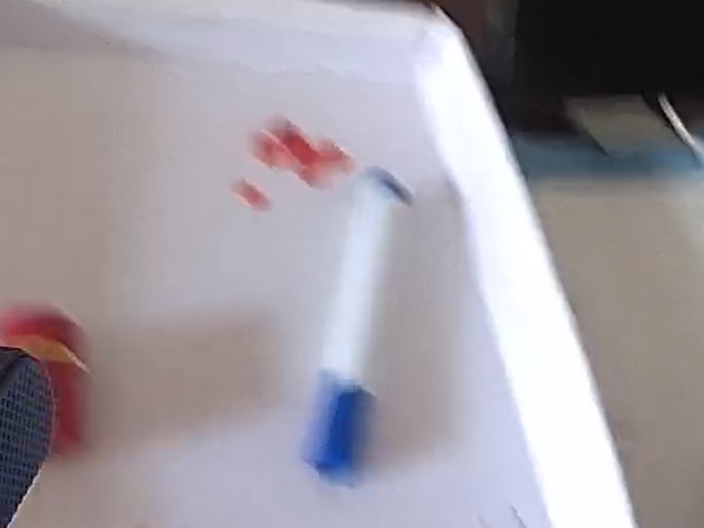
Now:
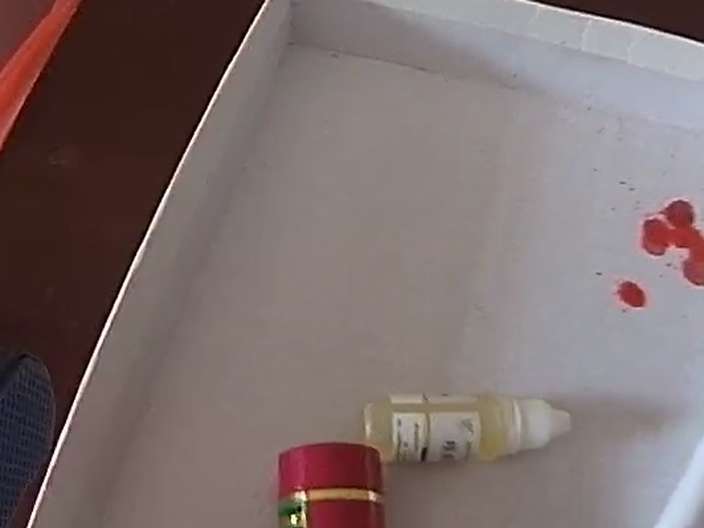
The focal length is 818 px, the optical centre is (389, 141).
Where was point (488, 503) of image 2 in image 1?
[157, 373]
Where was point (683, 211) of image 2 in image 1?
[294, 131]
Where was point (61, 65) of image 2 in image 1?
out of view
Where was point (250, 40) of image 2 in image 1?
out of view
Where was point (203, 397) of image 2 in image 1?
out of view
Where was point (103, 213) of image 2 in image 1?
out of view
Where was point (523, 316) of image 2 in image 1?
[164, 226]
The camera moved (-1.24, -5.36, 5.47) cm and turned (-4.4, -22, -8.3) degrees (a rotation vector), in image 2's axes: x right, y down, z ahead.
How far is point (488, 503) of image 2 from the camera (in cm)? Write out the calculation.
Match in image 1: (157, 373)
Lens distortion: too large to triangulate
Depth ≈ 22.3 cm
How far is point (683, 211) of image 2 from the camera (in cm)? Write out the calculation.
Match in image 1: (294, 131)
Lens distortion: too large to triangulate
Depth ≈ 30.0 cm
